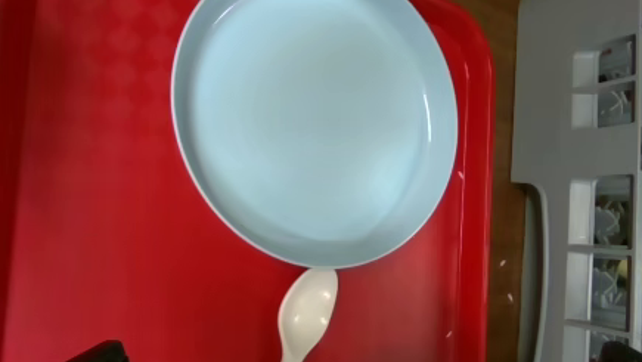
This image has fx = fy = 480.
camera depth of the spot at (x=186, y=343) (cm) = 25.9
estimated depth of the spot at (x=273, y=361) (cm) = 27.8
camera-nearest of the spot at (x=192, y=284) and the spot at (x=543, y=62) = spot at (x=192, y=284)
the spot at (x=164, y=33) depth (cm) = 26.5
